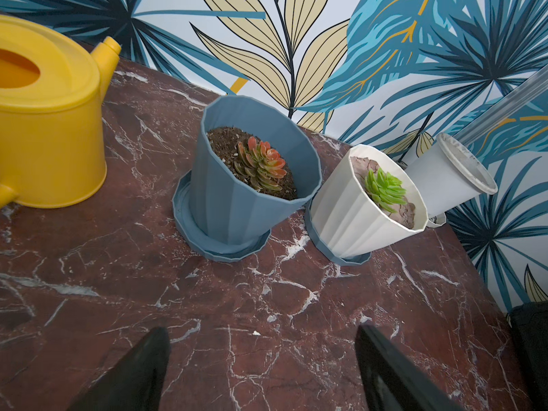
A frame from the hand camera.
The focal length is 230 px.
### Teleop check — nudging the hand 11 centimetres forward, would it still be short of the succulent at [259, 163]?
yes

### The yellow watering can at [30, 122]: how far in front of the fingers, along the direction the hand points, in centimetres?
~10.5 centimetres

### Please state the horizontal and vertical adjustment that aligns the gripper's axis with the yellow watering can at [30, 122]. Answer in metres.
left: 0.161 metres, then up: 0.064 metres

